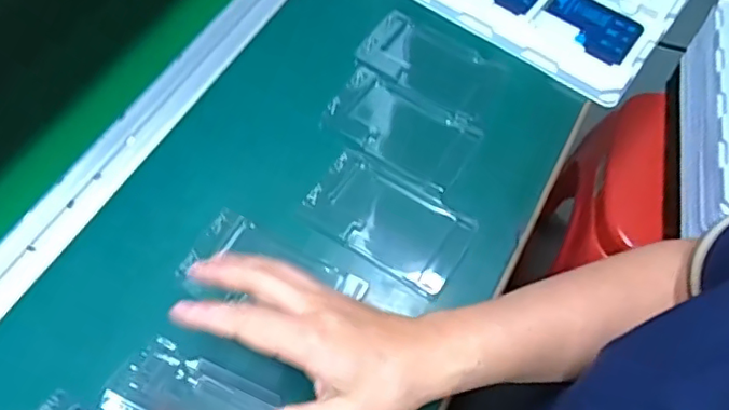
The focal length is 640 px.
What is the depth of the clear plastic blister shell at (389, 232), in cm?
49.9
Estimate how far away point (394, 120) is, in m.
0.54
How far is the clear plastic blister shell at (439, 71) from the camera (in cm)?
58.4
